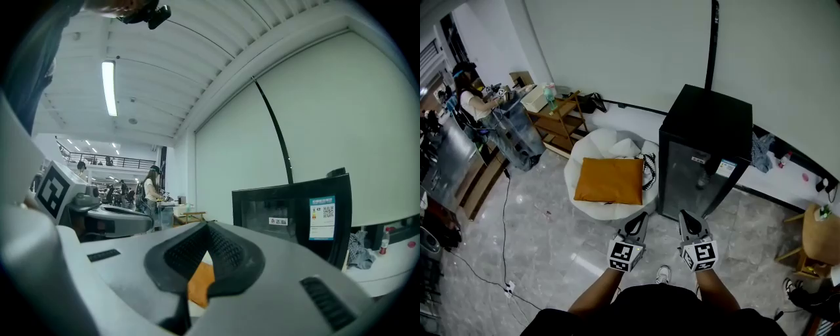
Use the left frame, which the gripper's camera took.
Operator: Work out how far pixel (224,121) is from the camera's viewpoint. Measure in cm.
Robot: 157.2 centimetres
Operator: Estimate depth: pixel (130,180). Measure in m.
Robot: 5.486 metres
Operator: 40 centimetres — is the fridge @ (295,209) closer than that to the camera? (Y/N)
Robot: Y
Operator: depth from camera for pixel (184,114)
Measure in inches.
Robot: 84.7 inches
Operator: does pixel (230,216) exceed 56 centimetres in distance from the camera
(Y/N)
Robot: Y
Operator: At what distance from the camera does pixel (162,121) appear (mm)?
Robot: 2266 millimetres
